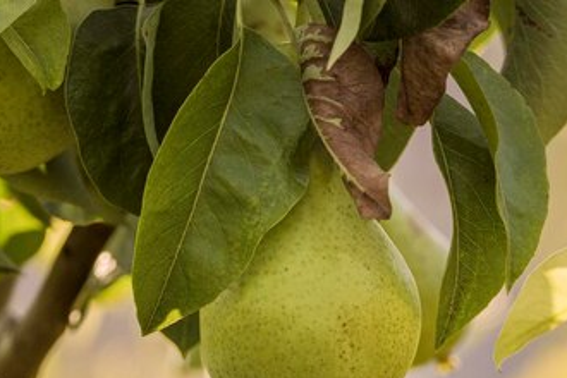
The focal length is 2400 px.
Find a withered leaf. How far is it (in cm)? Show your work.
Pixel: (347, 114)
Opposite edges: (318, 24), (378, 217)
Size in pixels = √((378 - 318)² + (217 - 24)²) = 202 px
True size ≈ 6.0 cm
Depth = focal length × true size / size in pixels = 2400 × 6.0 / 202 = 71.3 cm
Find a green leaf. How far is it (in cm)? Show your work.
Pixel: (219, 181)
Opposite edges: (150, 332), (277, 50)
Size in pixels = √((277 - 150)² + (332 - 50)²) = 309 px
True size ≈ 9.2 cm
Depth = focal length × true size / size in pixels = 2400 × 9.2 / 309 = 71.5 cm
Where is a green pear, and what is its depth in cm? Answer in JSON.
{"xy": [315, 317], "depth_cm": 71.0}
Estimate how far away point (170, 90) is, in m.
0.767
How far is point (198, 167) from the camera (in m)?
0.714
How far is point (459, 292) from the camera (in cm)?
76.6
